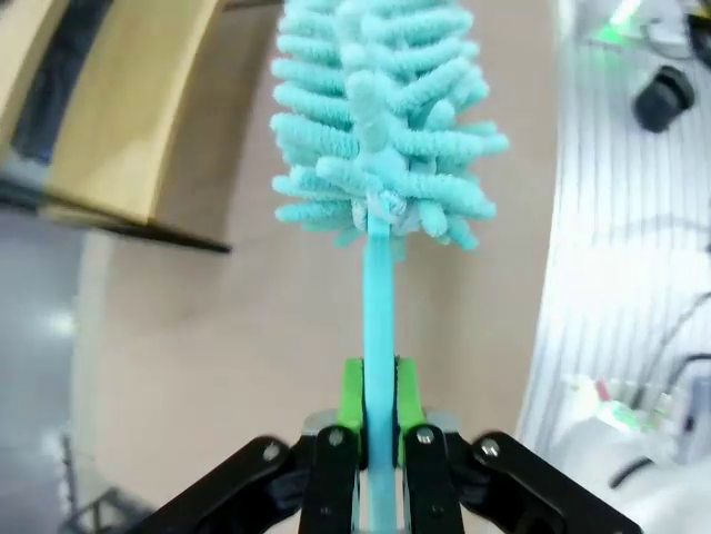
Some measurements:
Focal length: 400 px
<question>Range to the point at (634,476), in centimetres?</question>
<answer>Roughly 32.0 centimetres.</answer>
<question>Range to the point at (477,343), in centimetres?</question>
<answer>Roughly 43.3 centimetres.</answer>
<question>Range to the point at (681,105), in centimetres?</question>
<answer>Roughly 45.0 centimetres.</answer>
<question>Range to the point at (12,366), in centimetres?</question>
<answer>Roughly 97.6 centimetres.</answer>
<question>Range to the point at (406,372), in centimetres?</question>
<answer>Roughly 12.9 centimetres.</answer>
